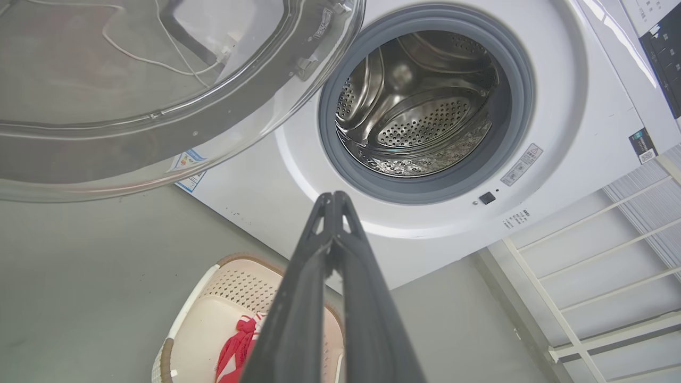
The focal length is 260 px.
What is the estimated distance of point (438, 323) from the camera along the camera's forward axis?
1020 millimetres

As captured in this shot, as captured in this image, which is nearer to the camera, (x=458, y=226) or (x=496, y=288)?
(x=458, y=226)

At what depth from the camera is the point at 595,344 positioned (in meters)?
1.38

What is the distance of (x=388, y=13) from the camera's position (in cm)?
36.7

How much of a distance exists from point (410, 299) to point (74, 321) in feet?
3.08

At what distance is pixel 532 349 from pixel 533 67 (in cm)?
183.9

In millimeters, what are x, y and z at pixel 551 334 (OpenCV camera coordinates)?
(1313, 937, 1559)

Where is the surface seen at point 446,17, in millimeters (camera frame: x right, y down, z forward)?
(150, -234, 362)

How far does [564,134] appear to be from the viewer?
409 millimetres

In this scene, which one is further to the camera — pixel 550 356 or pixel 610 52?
pixel 550 356

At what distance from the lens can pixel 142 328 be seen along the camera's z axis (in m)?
0.42

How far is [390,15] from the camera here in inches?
14.47

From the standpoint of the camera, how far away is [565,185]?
1.467 ft

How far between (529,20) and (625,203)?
1.71m

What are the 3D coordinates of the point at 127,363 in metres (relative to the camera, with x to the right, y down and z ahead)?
(-0.326, 0.277, 0.383)

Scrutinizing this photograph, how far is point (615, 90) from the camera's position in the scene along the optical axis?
14.27 inches

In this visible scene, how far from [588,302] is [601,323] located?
13.9cm

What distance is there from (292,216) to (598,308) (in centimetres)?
190.3

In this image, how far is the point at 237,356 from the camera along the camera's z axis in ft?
1.45

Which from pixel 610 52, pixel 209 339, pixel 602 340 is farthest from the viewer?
pixel 602 340

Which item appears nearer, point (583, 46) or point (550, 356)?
point (583, 46)

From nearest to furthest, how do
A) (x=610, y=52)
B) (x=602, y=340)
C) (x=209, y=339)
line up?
1. (x=610, y=52)
2. (x=209, y=339)
3. (x=602, y=340)

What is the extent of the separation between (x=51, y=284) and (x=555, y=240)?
2189 millimetres
